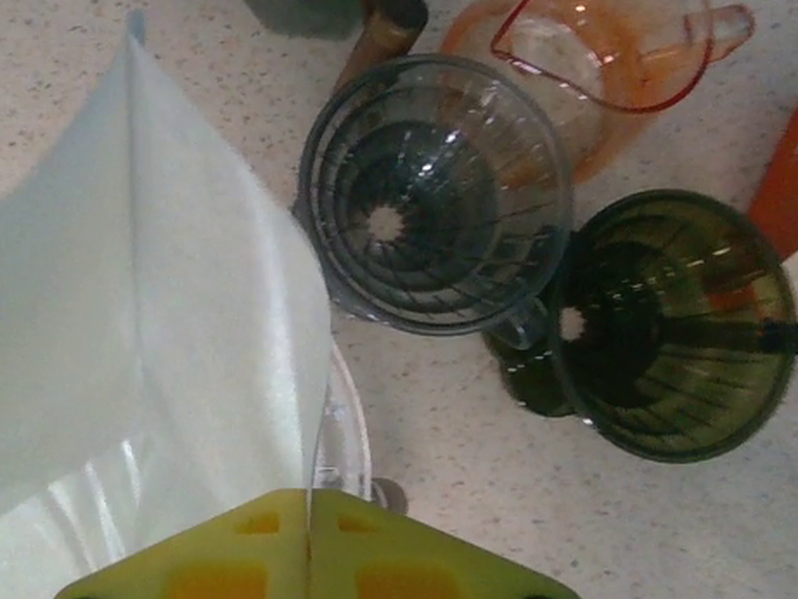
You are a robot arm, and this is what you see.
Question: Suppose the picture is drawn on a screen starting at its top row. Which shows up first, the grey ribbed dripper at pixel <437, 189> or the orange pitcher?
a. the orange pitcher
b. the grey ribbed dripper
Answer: a. the orange pitcher

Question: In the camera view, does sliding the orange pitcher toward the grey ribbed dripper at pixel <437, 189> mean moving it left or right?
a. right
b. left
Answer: b. left

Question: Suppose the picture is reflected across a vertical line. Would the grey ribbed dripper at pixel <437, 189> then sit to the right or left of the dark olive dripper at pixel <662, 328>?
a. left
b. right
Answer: b. right

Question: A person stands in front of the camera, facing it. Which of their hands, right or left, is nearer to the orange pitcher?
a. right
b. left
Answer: b. left

